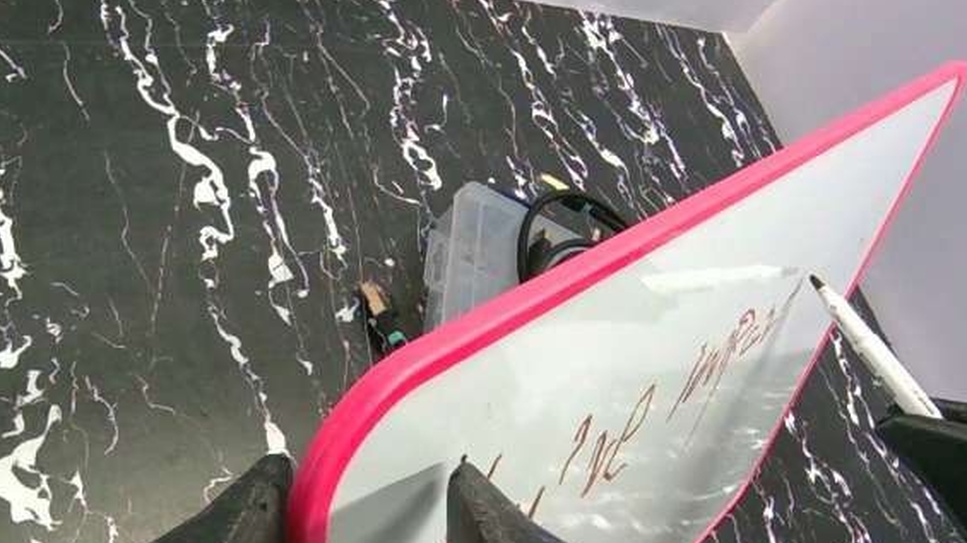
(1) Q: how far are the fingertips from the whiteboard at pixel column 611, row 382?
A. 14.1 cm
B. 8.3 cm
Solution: B
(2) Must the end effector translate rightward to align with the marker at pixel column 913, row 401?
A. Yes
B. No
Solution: A
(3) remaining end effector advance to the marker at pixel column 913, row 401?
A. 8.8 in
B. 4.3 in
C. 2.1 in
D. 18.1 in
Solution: B
